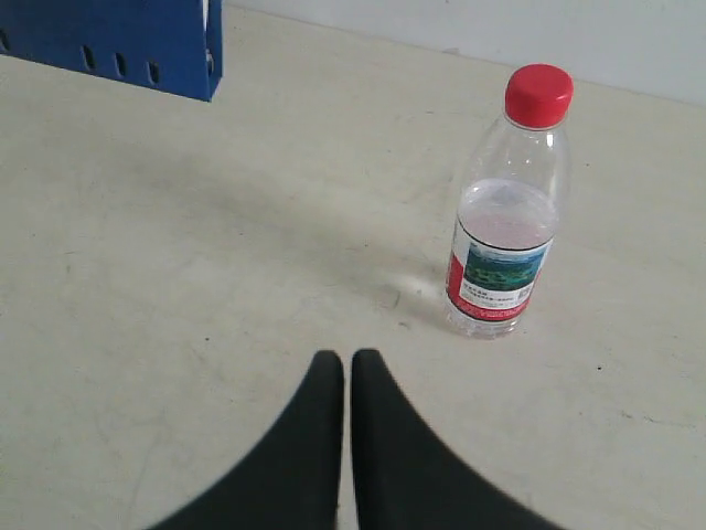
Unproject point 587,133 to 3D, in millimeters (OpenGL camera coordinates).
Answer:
(254, 118, -590)

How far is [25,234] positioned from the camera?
53.1 cm

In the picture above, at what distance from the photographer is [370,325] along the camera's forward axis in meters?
0.45

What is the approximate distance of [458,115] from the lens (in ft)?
2.03

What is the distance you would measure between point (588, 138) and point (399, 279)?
0.906 feet

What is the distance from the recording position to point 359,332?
1.465 feet

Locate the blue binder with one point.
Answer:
(134, 38)

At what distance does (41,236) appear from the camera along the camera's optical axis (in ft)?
1.73

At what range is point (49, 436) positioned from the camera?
15.91 inches

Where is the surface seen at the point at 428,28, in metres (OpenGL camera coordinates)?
(0.095, 0.265, -0.677)

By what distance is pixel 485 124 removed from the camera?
0.61m

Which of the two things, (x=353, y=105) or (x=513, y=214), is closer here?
(x=513, y=214)

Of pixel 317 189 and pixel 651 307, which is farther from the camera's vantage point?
pixel 317 189

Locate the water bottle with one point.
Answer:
[504,211]

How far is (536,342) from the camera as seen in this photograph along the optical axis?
0.43 metres

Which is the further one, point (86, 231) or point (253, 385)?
point (86, 231)

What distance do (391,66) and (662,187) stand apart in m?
0.34

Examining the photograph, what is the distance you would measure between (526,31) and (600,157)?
0.574 ft

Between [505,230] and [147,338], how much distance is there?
0.990ft
